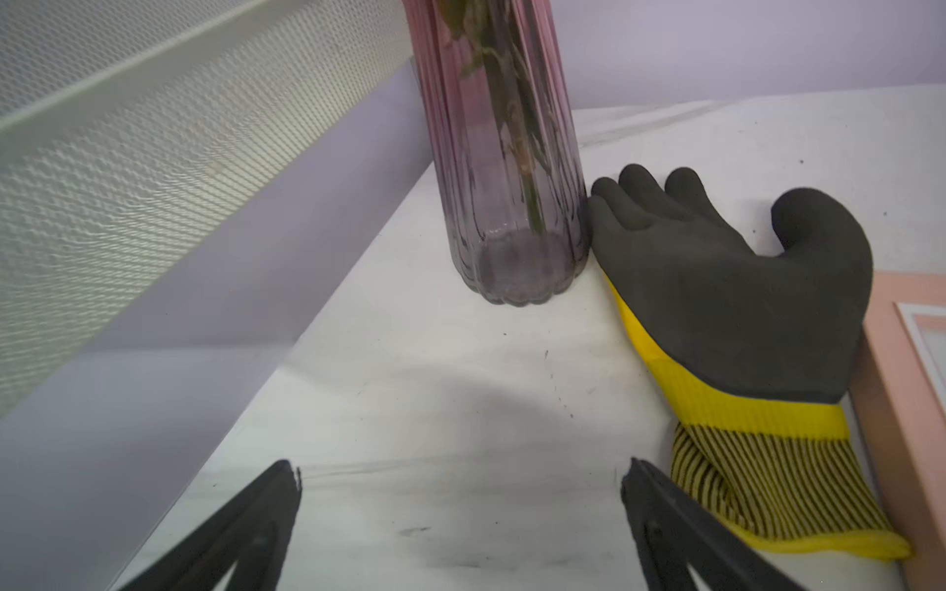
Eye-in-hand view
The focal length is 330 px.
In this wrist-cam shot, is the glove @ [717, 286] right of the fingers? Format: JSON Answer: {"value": true}
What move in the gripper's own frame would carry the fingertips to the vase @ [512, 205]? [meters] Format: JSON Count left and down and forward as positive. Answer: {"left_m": -0.03, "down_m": -0.04, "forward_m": 0.15}
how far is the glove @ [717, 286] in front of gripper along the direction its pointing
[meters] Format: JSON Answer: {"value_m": 0.11}
